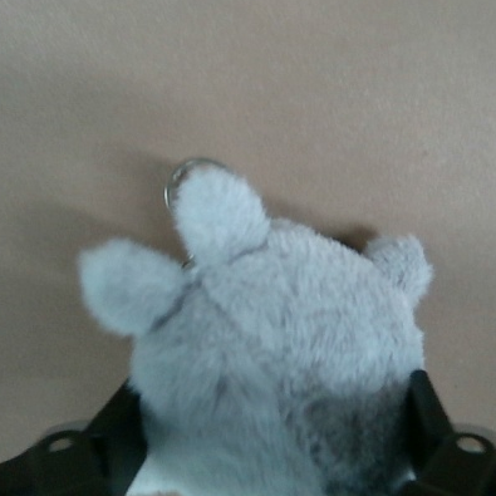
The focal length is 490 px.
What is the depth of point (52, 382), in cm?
17.0
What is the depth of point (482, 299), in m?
0.19
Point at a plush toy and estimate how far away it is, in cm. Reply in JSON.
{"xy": [278, 343], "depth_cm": 12.6}
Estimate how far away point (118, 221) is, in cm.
16.3
